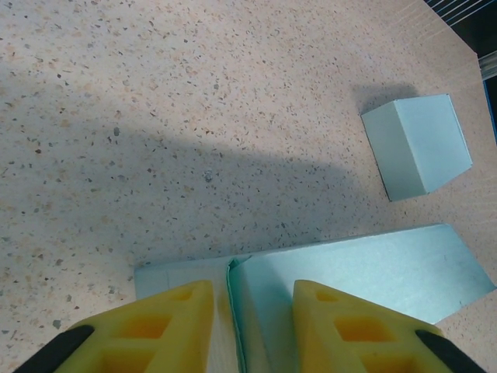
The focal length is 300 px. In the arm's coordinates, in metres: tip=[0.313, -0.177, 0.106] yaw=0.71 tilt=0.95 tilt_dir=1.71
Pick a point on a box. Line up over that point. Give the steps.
Box: at (415, 134)
Spot straight below the gripper: (252, 297)
Error right in the image ≈ 0.250 m
Error up in the image ≈ 0.148 m
Image right, in the arm's axes = (cos(yaw), sin(yaw)) = (cos(0.71), sin(0.71)) = (0.758, 0.652)
Image up, in the arm's axes = (-sin(yaw), cos(yaw)) = (-0.652, 0.758)
Move = error right * image right + error up * image up = 0.250 * (0.758, 0.652) + 0.148 * (-0.652, 0.758) = (0.093, 0.275) m
Goal = tip + move = (0.313, -0.177) + (0.093, 0.275) = (0.406, 0.098) m
Distance to move = sqrt(0.093^2 + 0.275^2) = 0.290 m
Lined up already (within 0.02 m)? 0.290 >= 0.02, so no
